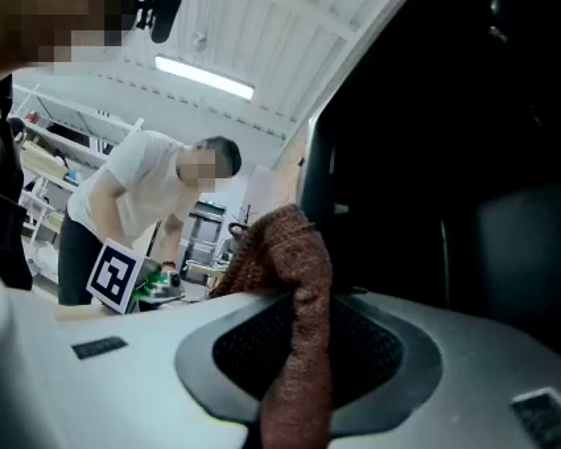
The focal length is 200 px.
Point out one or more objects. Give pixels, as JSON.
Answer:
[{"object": "brown-red cloth", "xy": [297, 354]}]

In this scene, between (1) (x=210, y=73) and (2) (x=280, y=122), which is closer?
(1) (x=210, y=73)

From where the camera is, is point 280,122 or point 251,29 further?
point 280,122

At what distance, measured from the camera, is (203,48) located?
1.459 m

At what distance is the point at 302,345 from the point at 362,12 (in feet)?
7.285

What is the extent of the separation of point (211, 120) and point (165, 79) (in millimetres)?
930

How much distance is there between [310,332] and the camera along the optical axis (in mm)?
101

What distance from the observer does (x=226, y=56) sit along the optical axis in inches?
71.53

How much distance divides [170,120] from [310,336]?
3653mm

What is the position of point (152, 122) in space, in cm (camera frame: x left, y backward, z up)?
(217.3, -278.7, 157.5)

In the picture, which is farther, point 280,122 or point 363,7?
point 280,122

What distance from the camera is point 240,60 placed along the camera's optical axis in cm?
184.8

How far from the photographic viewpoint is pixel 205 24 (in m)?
1.447

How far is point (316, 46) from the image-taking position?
1.503m

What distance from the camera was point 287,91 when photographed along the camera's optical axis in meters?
2.162

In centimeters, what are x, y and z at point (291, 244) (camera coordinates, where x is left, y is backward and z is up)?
(-0.5, -10.3, -1.1)

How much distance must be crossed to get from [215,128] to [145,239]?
2.087 metres

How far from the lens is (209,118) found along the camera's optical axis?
282.0cm
